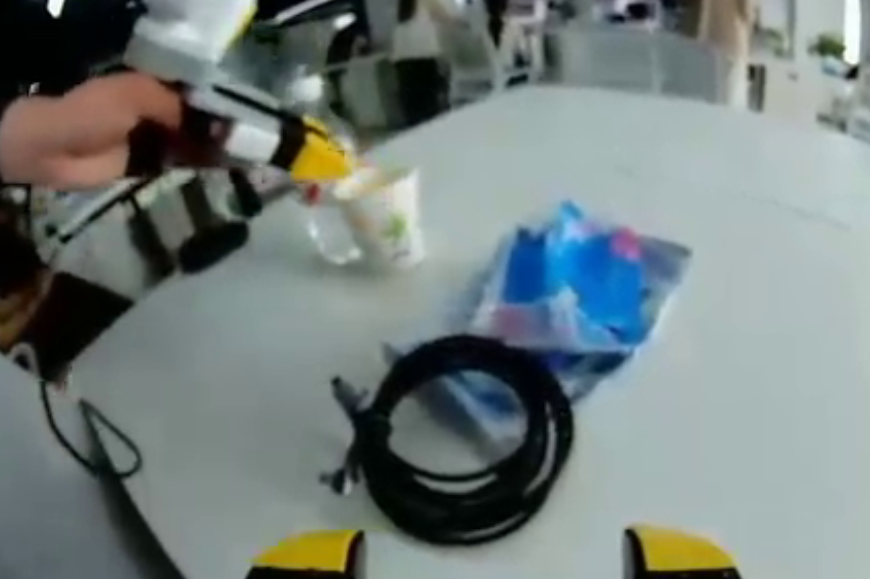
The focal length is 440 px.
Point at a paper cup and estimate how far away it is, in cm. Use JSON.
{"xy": [380, 209], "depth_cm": 32.5}
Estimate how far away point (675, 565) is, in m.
0.078
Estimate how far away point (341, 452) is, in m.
0.235
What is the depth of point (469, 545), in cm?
18.4
